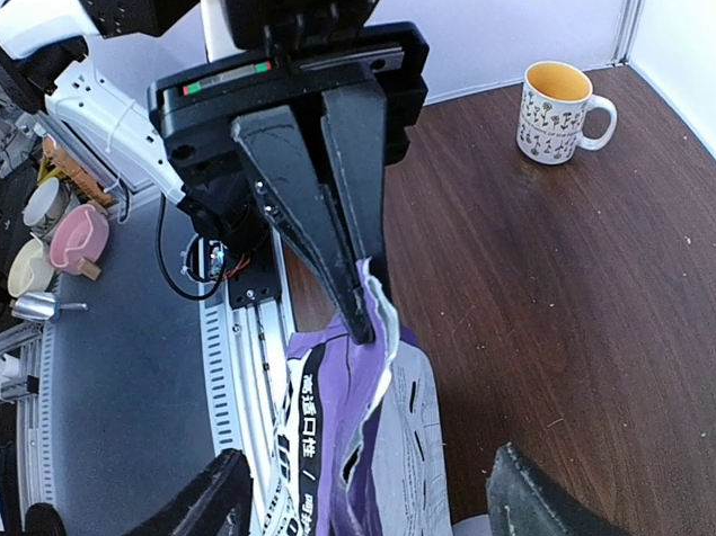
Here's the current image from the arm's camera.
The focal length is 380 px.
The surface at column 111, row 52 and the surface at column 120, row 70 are 0.034 meters apart.
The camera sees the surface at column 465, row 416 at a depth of 0.361 meters.
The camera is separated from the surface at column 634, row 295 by 0.370 meters.
